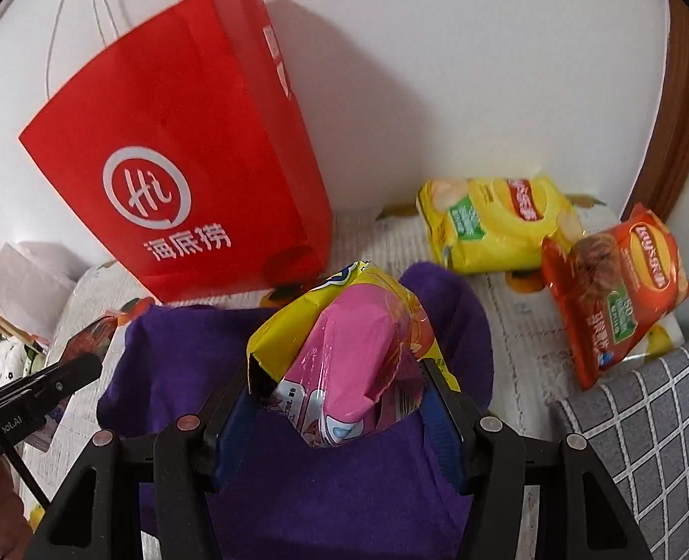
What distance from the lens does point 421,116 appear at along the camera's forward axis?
0.885ft

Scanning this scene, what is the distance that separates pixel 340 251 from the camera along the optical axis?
329 mm

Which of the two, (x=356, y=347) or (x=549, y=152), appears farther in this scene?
(x=549, y=152)

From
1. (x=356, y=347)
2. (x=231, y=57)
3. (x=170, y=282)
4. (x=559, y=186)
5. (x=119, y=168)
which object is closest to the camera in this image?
(x=356, y=347)

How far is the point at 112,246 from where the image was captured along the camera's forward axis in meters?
0.252

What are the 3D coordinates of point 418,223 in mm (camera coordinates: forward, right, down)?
(332, 82, -62)

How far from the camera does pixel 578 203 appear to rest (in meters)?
0.312

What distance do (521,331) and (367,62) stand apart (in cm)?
27.2

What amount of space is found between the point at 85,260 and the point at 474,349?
24.87 inches

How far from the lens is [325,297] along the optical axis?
0.109 metres

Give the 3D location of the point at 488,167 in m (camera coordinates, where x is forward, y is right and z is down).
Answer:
(0.312, 0.167, -0.130)

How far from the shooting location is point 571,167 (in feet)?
0.966

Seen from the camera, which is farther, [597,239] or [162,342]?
[162,342]

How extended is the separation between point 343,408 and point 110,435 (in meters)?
0.069

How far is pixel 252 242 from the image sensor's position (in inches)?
9.84

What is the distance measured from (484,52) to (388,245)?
0.743ft

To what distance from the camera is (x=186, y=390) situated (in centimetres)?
25.1

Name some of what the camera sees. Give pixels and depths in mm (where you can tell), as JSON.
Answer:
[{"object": "pink-and-yellow snack bag", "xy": [348, 338], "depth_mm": 91}, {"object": "purple cloth", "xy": [334, 494], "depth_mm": 179}, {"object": "orange chip bag", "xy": [619, 288]}, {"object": "yellow chip bag", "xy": [493, 223], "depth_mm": 247}]
